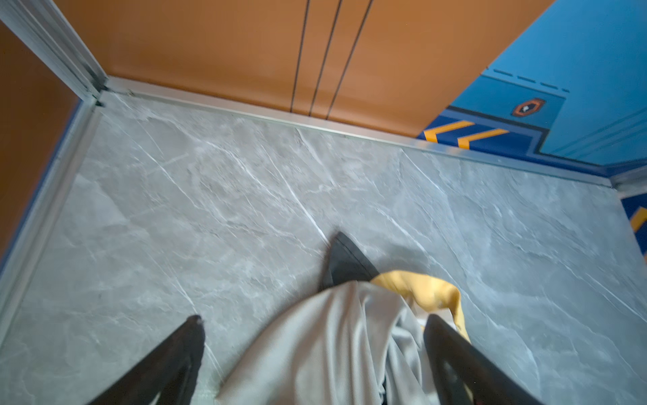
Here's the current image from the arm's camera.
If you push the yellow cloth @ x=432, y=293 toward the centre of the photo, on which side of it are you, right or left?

right

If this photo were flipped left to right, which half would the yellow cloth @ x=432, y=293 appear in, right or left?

left

